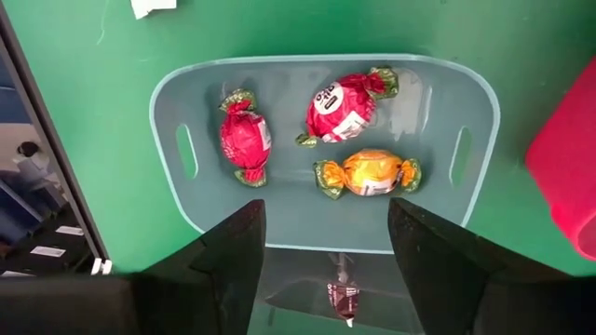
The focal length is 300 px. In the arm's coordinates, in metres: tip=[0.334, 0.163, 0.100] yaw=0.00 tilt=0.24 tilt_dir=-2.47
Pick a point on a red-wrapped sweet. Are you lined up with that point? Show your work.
Red-wrapped sweet: pixel (245, 135)
Where the gripper would land: (341, 135)
Gap right in the picture ≈ -0.057 m
Gap up in the picture ≈ -0.003 m
Picture right, in the arm's axes = (cos(yaw), sin(yaw)) = (cos(0.00), sin(0.00)) = (1.000, 0.000)
Picture up, in the arm's axes = (-sin(yaw), cos(yaw)) = (0.000, 1.000)
Move = gap right · picture right + gap up · picture up = -0.057 · (1.000, 0.000) + (-0.003) · (0.000, 1.000) = (-0.057, -0.003) m
Goal = tip + move = (0.334, 0.163) + (-0.057, -0.003) = (0.277, 0.160) m
Length of the move = √((-0.057)² + (-0.003)²) = 0.057 m
Lined up (within 0.02 m)? 0.057 ≥ 0.02, so no
